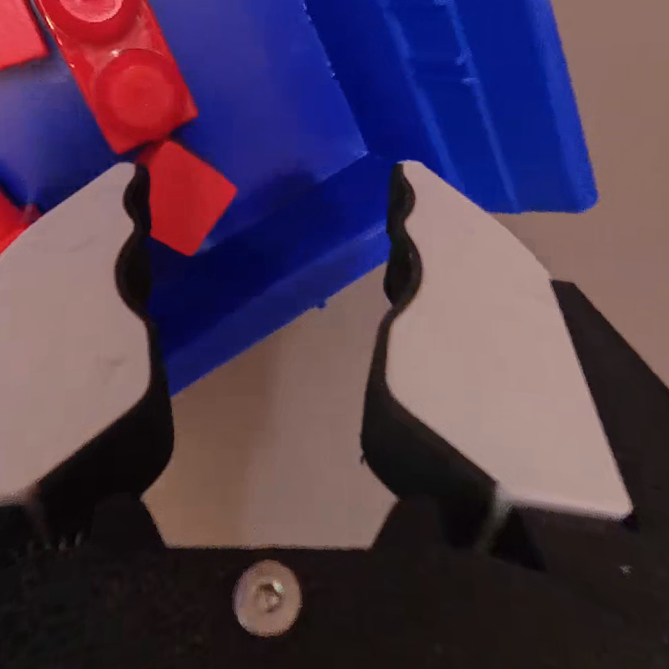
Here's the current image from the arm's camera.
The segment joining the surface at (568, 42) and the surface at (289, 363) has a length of 191 millimetres.
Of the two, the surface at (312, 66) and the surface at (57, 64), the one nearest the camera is the surface at (57, 64).
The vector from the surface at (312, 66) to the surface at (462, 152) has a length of 70 millimetres.
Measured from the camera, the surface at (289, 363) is 261 millimetres away.
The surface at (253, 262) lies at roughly 201 millimetres from the camera.
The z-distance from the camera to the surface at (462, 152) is 177 millimetres.
